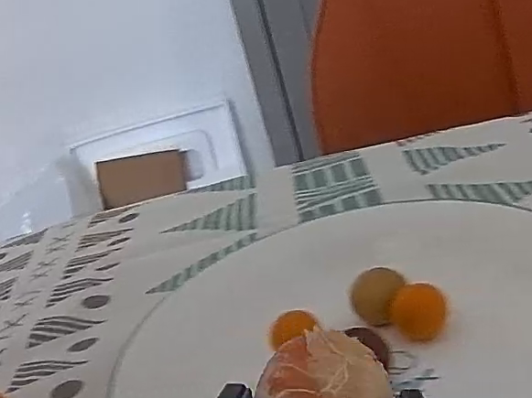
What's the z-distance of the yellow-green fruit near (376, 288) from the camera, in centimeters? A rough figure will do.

About 30 centimeters from the camera.

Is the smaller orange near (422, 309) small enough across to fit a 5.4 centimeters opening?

Yes.

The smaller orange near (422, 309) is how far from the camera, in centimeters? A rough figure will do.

Maybe 29 centimeters.

